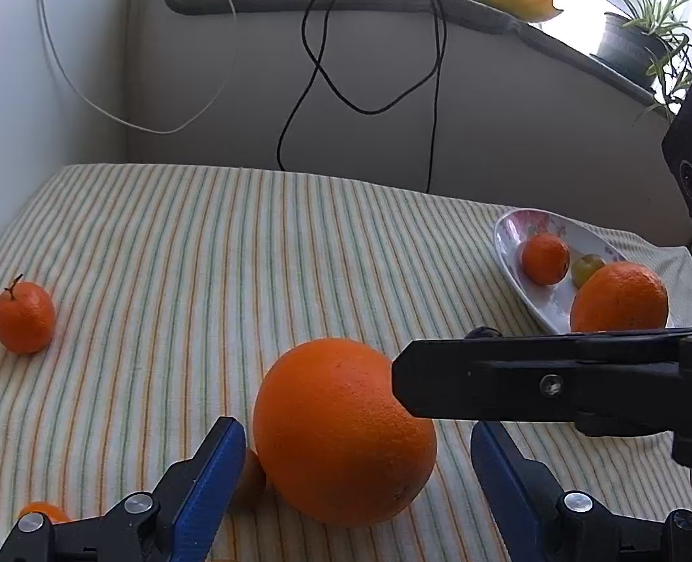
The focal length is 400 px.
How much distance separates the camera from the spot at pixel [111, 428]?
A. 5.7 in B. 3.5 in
A
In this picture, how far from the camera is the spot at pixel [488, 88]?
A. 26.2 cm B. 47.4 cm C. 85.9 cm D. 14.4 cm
B
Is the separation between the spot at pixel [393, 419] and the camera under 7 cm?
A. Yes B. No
B
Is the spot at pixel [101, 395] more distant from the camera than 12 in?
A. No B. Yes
A
